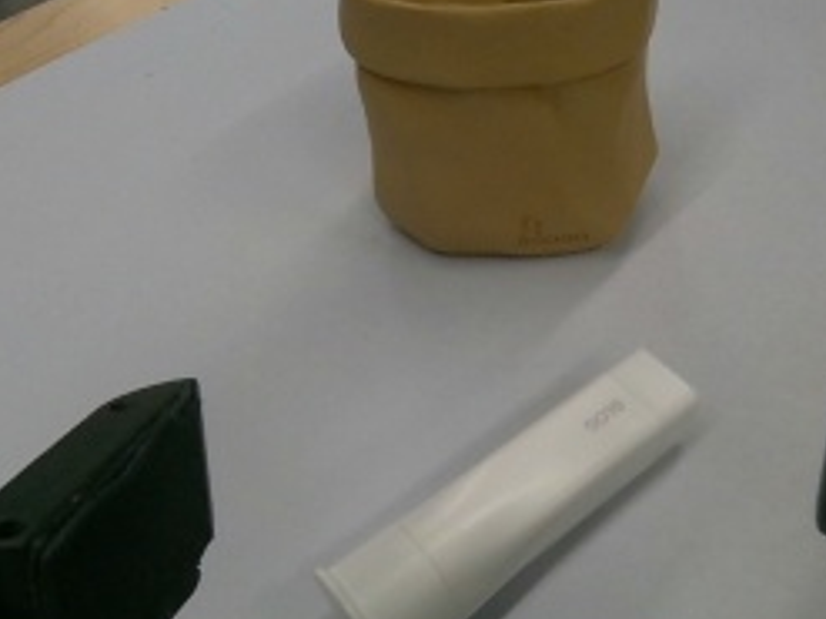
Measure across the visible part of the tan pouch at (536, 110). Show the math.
True size ≈ 7.2 cm
Endpoints: (366, 110), (647, 110)
Apparent size = 647 - 366 = 281 px
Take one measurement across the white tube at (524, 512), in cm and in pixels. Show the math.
True size ≈ 2.2 cm
Endpoints: (487, 458), (547, 546)
Apparent size = √((547 - 487)² + (546 - 458)²) = 107 px
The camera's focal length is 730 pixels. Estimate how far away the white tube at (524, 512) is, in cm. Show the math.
Distance = focal length · true size / apparent size = 730 · 2.2 / 107 = 15.0 cm
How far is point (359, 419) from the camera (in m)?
0.186
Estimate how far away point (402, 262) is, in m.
0.217
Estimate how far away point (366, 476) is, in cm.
17.6
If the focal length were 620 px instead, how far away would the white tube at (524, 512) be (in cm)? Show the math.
Distance = focal length · true size / apparent size = 620 · 2.2 / 107 = 12.7 cm
